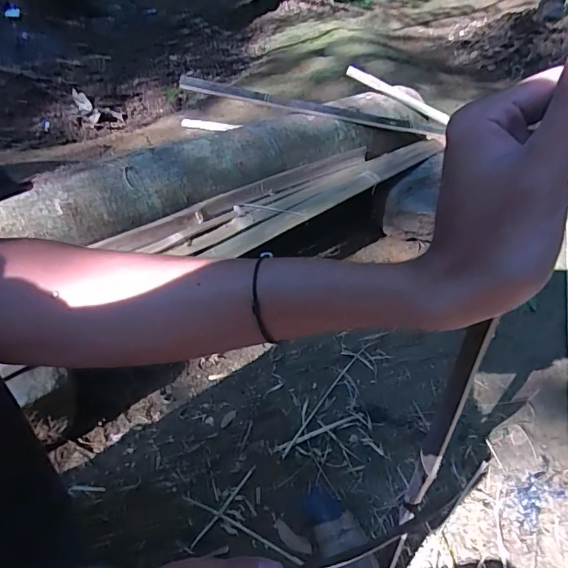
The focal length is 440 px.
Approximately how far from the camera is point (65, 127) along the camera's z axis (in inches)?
61.54

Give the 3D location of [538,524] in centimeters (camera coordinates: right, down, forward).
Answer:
(34.8, 33.0, 56.6)

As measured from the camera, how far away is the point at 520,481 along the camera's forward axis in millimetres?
606

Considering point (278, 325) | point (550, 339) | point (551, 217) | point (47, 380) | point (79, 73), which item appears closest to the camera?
point (551, 217)

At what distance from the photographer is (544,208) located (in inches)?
6.47

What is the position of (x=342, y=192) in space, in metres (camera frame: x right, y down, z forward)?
(0.112, -0.168, 0.834)

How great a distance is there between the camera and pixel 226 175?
789mm

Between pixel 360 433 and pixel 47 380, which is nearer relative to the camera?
pixel 47 380

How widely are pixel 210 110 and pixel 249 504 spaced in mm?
1299

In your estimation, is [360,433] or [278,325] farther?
[360,433]

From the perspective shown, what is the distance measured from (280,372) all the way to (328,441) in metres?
0.155

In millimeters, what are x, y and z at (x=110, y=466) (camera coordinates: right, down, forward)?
(-252, 269, 631)

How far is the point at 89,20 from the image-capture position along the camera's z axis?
2.185 m

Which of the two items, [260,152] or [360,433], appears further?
[260,152]

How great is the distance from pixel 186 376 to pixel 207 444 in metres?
0.134

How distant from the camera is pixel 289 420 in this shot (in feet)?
2.248

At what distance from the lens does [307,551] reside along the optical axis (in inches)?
21.33

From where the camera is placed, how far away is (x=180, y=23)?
2.381 metres

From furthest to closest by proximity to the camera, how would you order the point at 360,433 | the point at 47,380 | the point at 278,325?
1. the point at 360,433
2. the point at 47,380
3. the point at 278,325

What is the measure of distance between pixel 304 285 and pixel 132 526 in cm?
53.0

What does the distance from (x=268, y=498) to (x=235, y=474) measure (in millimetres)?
61

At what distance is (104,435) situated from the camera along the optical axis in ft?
2.195

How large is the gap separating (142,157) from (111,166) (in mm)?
53
